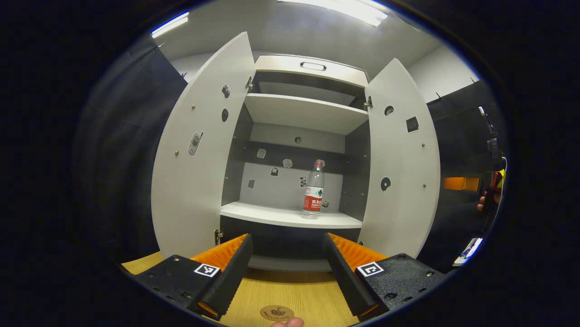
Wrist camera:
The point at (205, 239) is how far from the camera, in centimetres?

I'd say 27.6cm.

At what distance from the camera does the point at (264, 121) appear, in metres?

Depth: 0.680m.

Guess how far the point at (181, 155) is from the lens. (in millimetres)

Roughly 196mm from the viewpoint.

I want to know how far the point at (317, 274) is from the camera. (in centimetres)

Estimated at 46.3cm.

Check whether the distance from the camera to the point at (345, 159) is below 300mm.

No.

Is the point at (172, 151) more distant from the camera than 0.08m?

Yes.

